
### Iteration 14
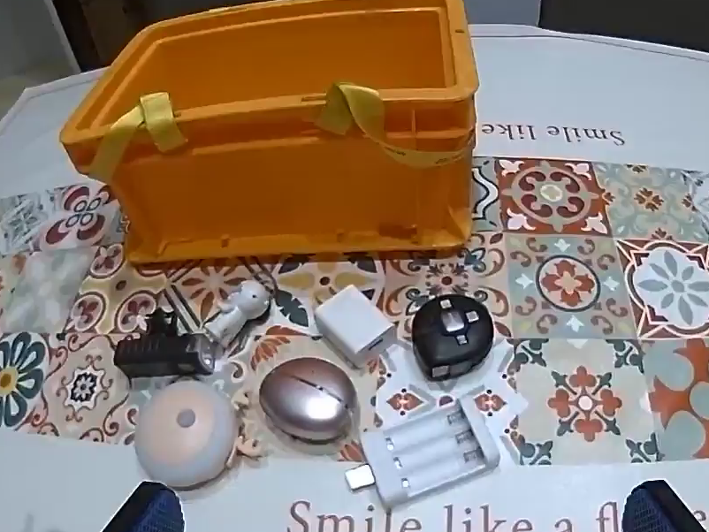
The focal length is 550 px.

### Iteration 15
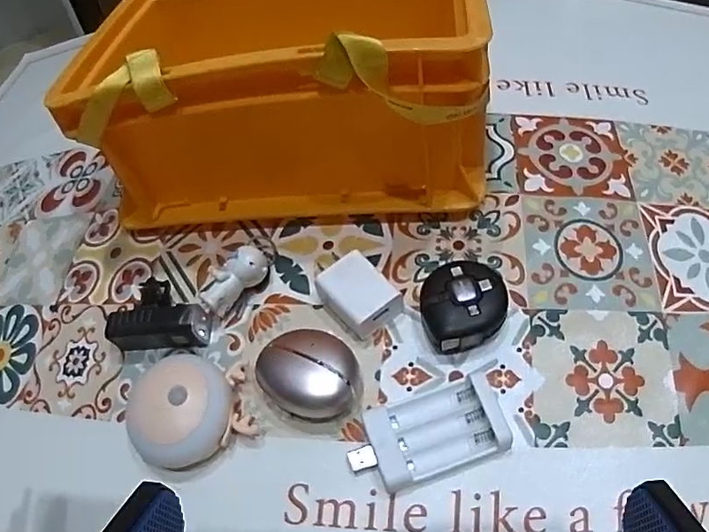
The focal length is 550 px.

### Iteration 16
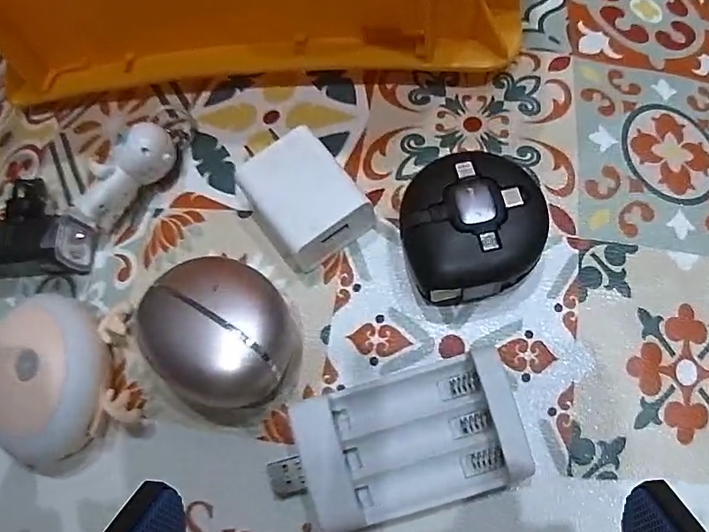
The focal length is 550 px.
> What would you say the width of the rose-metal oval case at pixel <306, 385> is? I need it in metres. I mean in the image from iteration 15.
0.062
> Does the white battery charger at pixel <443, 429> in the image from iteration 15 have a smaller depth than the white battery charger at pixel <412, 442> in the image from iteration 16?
nope
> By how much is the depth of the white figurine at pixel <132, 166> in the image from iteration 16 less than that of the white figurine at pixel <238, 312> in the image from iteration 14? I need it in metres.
0.167
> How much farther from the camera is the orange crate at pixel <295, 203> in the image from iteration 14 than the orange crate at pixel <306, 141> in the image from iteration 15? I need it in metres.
0.051
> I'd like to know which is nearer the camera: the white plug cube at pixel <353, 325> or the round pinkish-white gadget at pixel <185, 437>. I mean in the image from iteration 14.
round pinkish-white gadget
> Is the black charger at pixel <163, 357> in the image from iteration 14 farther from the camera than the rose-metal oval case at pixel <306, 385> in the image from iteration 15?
yep
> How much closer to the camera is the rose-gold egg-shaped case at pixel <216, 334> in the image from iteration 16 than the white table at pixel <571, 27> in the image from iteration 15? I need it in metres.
0.347
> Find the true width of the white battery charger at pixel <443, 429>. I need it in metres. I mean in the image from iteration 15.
0.049
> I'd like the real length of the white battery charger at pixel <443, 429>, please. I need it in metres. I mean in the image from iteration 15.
0.075
